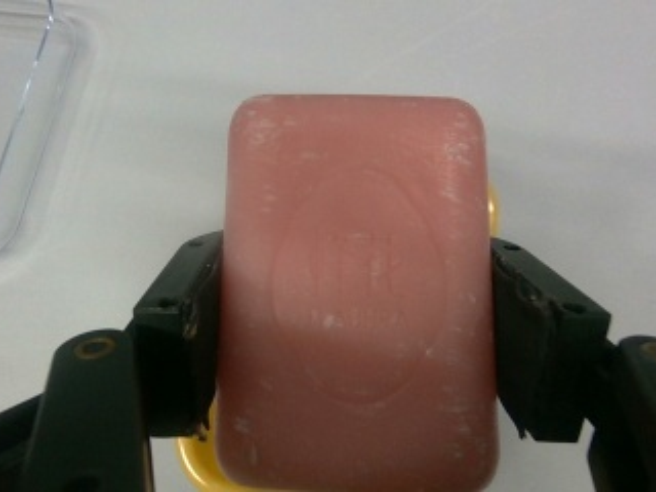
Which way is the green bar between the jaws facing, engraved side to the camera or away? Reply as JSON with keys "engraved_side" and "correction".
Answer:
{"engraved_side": "toward camera", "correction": "the bar is pink, not green"}
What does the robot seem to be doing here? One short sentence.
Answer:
It seems to be gripping a bar of soap, either picking it up or putting it down.
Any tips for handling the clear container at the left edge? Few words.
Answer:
Grip gently by the rim; avoid cracking it.
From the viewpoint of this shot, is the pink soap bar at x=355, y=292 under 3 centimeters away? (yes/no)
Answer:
no
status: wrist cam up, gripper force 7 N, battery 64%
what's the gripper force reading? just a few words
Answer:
7 N
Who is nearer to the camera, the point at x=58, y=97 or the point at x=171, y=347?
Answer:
point at x=171, y=347
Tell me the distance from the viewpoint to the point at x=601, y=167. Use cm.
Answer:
19.4
